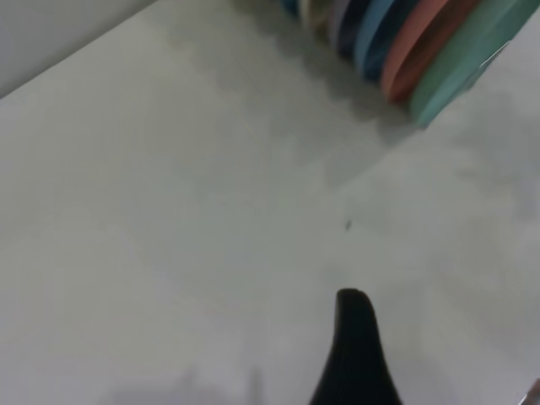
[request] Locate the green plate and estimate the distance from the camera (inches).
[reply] (463, 63), 18 inches
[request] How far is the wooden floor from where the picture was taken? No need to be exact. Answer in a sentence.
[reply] There isn't a wooden floor in this view.
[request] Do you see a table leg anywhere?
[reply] nope
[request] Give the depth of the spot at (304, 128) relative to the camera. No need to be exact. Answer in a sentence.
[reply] That's 22 inches.
